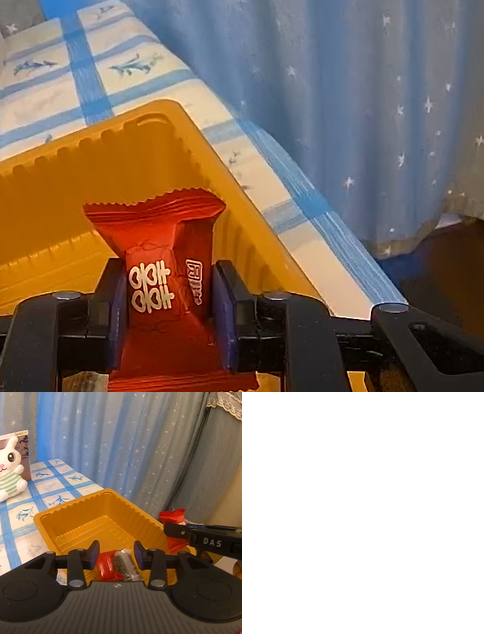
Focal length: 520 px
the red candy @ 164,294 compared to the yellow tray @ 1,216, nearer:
the red candy
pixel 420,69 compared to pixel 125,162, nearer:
pixel 125,162
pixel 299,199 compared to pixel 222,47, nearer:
pixel 299,199
